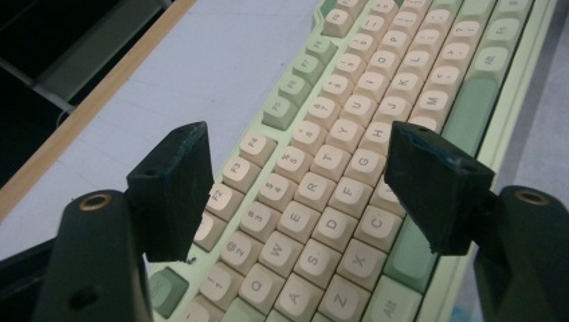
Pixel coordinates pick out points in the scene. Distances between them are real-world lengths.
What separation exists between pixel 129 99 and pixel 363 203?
0.294m

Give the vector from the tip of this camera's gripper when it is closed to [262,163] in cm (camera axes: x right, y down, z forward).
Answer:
(-1.8, 0.6, 6.7)

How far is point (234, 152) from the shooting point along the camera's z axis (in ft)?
0.592

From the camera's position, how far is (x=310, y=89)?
0.631 feet

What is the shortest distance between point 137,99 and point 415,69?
283mm

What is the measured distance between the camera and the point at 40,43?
1.232 metres

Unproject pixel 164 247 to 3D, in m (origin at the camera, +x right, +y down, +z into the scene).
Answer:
(-0.033, 0.023, 0.079)

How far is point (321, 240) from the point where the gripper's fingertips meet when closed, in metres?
0.057

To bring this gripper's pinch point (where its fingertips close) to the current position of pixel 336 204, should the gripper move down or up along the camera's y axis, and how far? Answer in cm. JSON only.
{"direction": "down", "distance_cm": 2.6}

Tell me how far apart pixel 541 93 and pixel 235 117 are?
209mm

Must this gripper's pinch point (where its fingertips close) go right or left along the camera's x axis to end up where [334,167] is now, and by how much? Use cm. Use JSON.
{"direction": "right", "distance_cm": 2.2}

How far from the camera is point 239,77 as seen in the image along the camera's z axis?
0.910 ft

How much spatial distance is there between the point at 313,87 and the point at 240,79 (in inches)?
4.14

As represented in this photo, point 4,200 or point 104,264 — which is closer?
point 104,264

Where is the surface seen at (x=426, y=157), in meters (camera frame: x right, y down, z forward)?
(0.042, -0.001, 0.087)

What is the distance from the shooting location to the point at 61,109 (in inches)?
53.16

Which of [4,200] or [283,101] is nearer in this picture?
[283,101]

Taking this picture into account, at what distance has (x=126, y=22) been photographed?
1477 millimetres

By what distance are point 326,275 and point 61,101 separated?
5.316ft

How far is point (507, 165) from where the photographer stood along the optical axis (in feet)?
0.510

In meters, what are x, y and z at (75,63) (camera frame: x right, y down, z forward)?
(-0.976, -0.457, 1.348)

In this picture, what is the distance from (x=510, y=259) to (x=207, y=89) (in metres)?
0.272

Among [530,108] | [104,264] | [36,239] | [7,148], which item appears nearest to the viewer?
[104,264]

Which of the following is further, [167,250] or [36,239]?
[36,239]

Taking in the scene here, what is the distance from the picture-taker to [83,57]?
1.367m

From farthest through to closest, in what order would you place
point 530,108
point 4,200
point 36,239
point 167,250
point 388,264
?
point 4,200, point 36,239, point 530,108, point 388,264, point 167,250

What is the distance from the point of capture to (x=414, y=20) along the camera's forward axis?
19.2 centimetres
